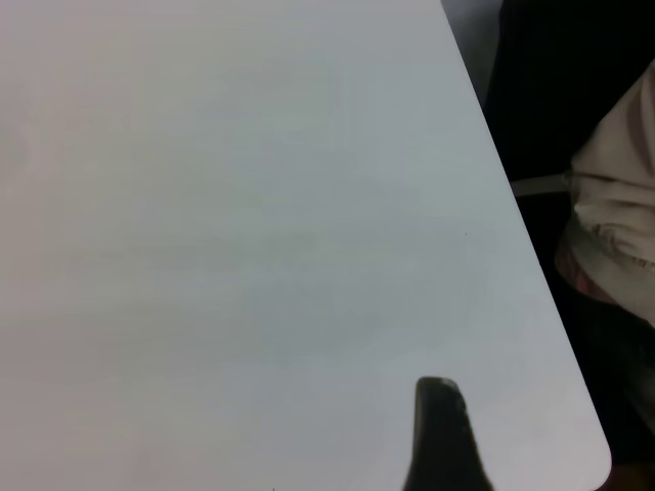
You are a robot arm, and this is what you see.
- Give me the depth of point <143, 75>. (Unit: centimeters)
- 61.8 centimeters
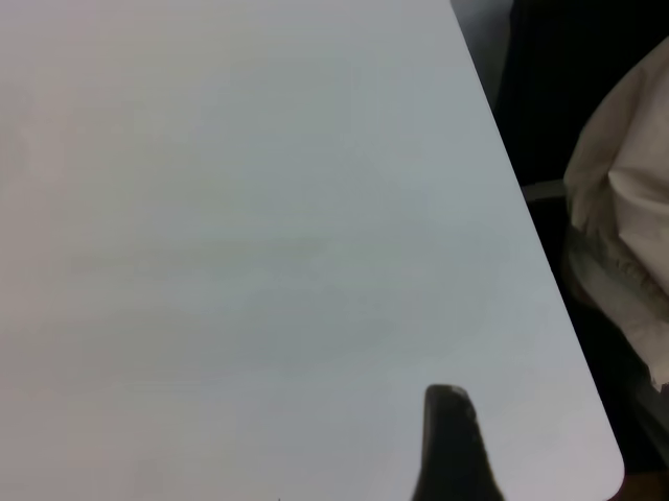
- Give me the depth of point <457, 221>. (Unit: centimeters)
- 54.9 centimeters
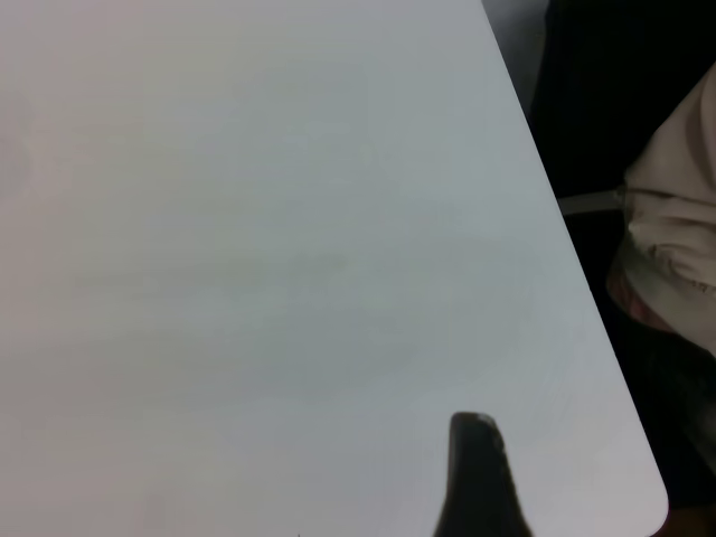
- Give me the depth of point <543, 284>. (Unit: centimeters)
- 52.8 centimeters
